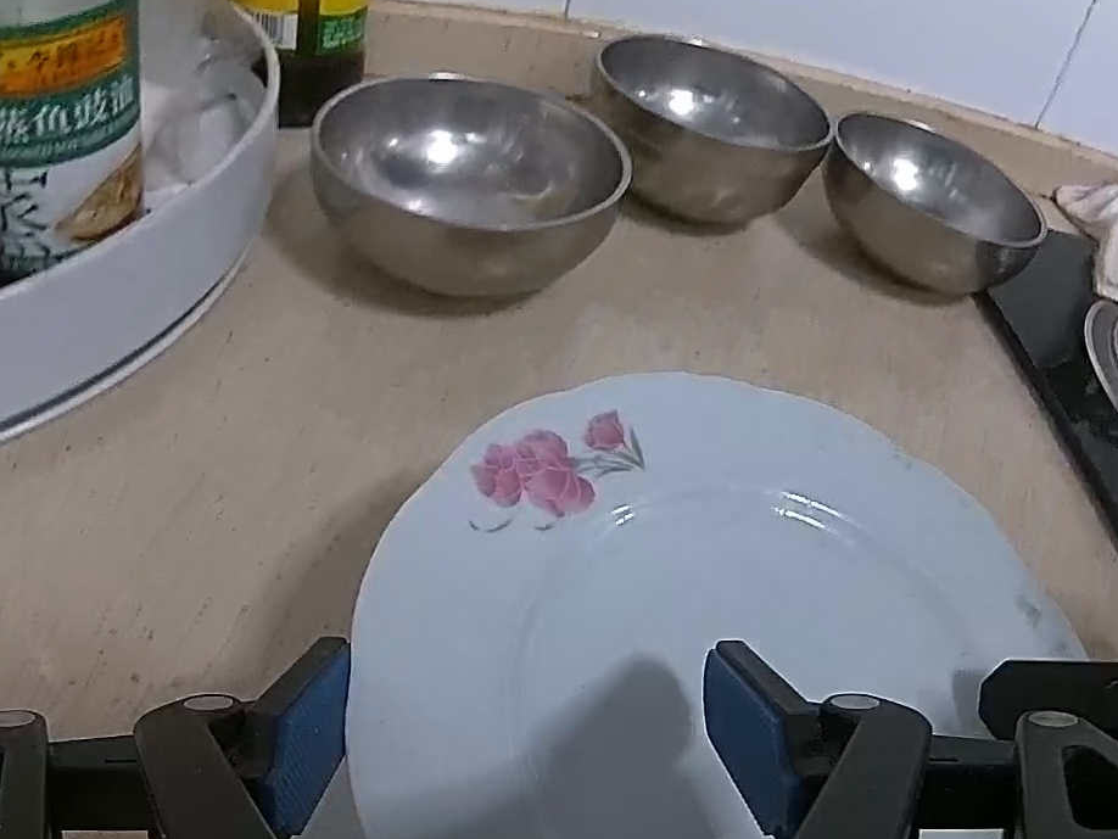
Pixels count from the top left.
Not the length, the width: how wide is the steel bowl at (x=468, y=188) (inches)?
4.1

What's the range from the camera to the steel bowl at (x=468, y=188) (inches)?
13.2

